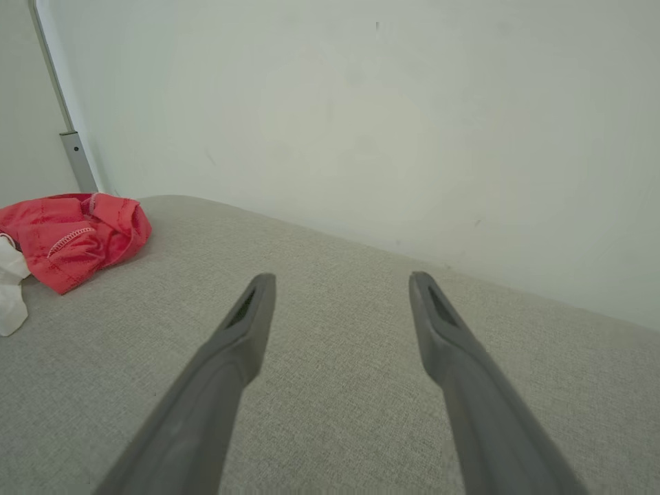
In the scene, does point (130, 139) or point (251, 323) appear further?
point (130, 139)

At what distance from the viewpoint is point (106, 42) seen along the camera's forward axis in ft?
2.502

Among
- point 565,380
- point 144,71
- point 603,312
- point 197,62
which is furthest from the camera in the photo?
point 144,71

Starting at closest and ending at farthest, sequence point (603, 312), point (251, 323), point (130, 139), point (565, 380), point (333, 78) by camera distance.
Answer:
point (251, 323) → point (565, 380) → point (603, 312) → point (333, 78) → point (130, 139)

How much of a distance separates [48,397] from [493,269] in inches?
19.23

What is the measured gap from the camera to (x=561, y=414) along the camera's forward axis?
0.601 ft

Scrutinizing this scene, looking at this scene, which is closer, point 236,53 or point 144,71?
point 236,53

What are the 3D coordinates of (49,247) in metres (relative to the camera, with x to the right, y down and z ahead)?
(-0.260, 0.000, 0.321)

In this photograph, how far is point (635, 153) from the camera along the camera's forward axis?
0.330 m

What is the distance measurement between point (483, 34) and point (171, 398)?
459mm

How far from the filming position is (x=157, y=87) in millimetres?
729

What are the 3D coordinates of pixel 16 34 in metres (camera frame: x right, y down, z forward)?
(-0.752, -0.512, 0.804)

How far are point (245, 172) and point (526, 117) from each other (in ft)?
1.645

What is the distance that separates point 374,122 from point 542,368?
15.24 inches

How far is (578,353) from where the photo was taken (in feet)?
0.755

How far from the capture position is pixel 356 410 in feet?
0.620

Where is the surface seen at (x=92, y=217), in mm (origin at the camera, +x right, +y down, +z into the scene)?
(-272, -34, 398)

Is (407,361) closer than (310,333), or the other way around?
(407,361)

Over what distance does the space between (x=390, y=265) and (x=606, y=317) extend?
0.652 feet

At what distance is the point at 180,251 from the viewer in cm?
35.8

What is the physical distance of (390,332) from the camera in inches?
9.64

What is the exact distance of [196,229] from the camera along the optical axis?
412 mm

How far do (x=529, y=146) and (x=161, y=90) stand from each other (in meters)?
0.716
